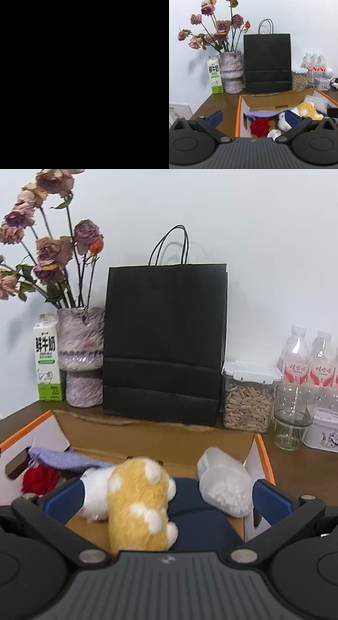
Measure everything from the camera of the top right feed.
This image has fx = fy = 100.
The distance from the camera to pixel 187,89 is 695 mm.
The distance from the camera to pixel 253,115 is 274 mm.
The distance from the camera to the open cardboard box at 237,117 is 235 mm.
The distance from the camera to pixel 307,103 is 236 mm.
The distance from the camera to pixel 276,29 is 533 mm.
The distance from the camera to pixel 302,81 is 524 mm.
